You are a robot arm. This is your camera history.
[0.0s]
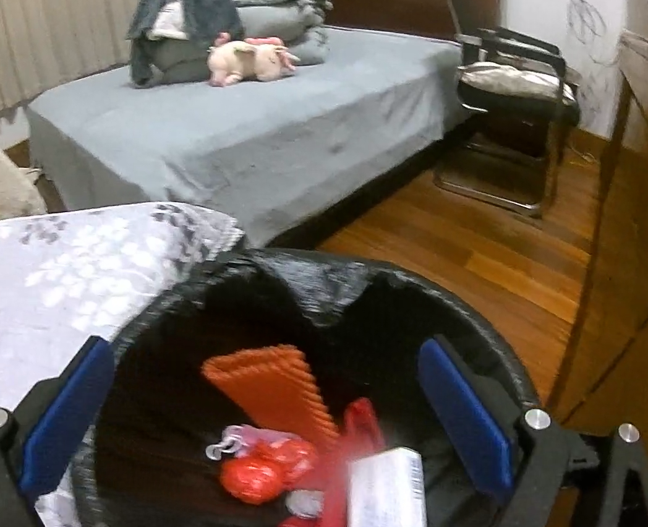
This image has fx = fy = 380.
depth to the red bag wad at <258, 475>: 300 mm.
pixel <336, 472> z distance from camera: 317 mm.
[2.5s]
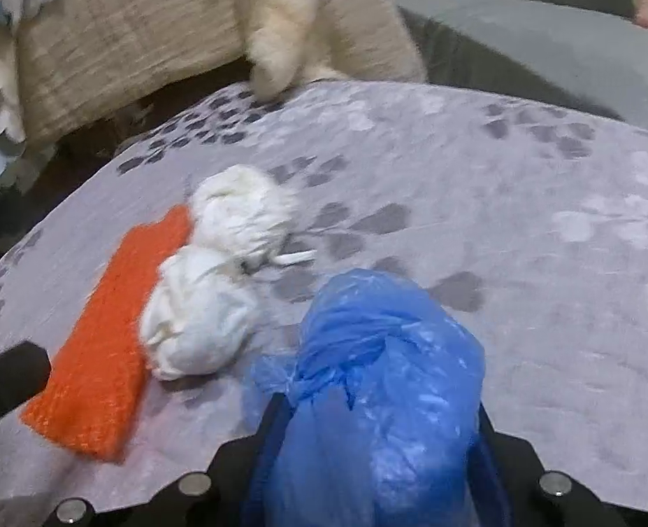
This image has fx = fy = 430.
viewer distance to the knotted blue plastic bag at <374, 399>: 99 mm.
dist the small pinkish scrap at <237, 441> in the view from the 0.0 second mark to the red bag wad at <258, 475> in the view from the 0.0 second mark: 62 mm.
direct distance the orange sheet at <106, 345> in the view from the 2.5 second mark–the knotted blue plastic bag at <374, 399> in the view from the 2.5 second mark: 132 mm.
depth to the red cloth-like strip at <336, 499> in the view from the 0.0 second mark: 285 mm.
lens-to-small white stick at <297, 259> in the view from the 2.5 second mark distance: 214 mm.
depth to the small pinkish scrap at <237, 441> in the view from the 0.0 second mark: 353 mm.
